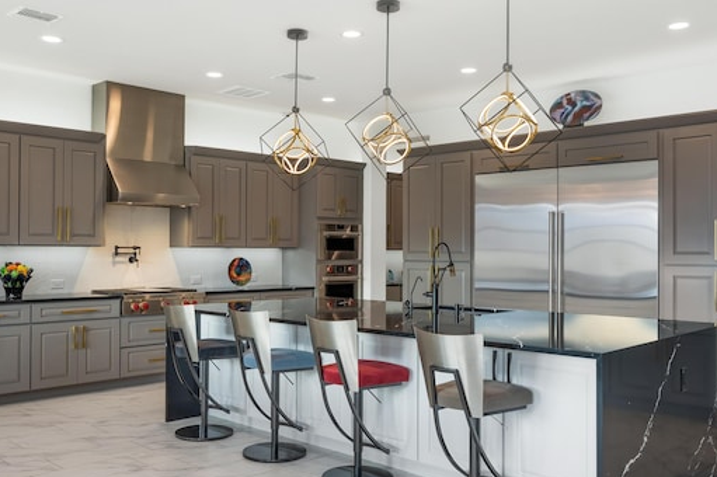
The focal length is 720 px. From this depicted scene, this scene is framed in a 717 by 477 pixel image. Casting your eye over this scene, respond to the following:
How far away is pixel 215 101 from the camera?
7506 mm

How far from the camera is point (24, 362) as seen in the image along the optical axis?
229 inches

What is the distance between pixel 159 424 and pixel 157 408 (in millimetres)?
517

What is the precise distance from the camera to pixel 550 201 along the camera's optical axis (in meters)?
6.40

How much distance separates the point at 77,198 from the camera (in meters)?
6.37

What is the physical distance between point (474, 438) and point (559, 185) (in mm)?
3738

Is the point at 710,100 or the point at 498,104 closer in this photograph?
the point at 710,100

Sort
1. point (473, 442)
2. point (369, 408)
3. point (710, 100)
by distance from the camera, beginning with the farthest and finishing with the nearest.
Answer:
point (710, 100) → point (369, 408) → point (473, 442)

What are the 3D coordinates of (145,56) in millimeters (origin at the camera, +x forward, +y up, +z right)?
(5727, 1445, -1697)

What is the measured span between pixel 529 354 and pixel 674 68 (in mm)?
3601

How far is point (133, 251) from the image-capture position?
7.06 m

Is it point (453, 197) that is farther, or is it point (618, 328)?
point (453, 197)

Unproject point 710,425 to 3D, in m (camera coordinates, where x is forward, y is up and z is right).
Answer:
(3.76, -0.98, 1.85)

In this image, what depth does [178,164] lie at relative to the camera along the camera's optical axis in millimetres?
7075

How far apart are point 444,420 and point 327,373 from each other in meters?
0.66

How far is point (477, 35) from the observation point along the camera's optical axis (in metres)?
5.17

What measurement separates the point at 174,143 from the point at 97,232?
1182 millimetres

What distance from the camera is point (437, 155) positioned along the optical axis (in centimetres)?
740

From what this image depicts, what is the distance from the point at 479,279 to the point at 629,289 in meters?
1.51

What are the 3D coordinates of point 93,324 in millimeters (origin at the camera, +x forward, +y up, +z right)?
(6201, -750, -2303)

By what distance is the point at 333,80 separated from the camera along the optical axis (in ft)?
21.4

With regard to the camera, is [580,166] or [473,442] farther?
[580,166]

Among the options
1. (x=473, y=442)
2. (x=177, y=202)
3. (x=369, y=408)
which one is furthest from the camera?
(x=177, y=202)
